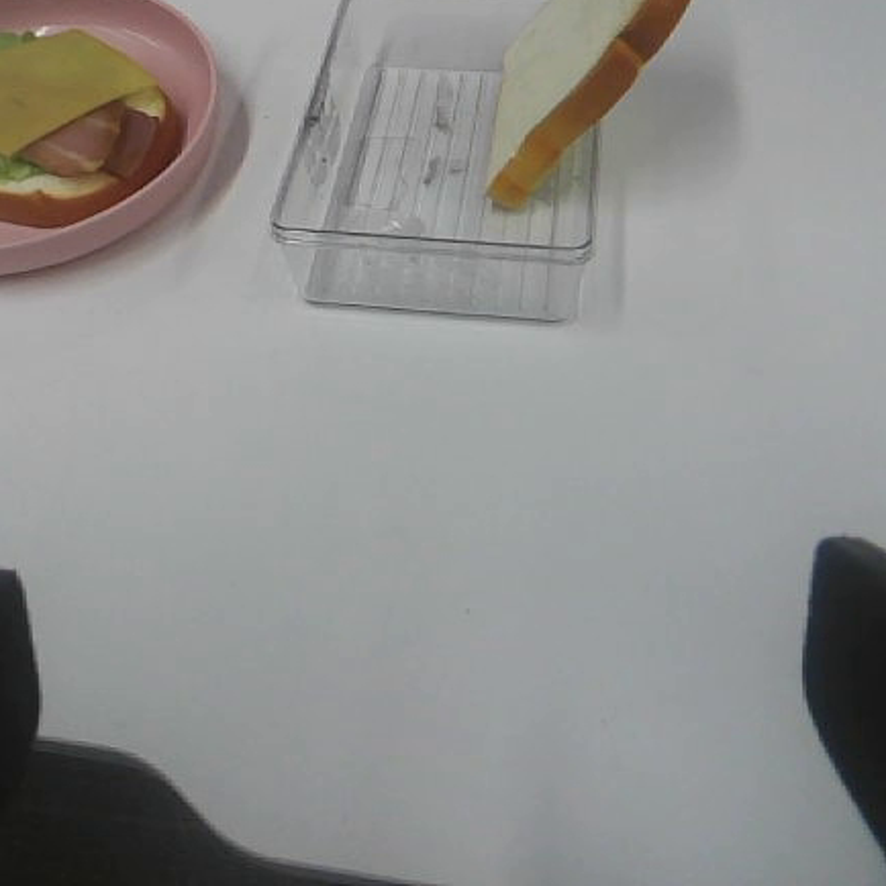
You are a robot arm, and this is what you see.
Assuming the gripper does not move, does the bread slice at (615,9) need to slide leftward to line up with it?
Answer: yes
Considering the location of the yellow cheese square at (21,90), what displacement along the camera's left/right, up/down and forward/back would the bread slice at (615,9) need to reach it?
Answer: 26.9 cm left, 1.2 cm down, 8.0 cm forward
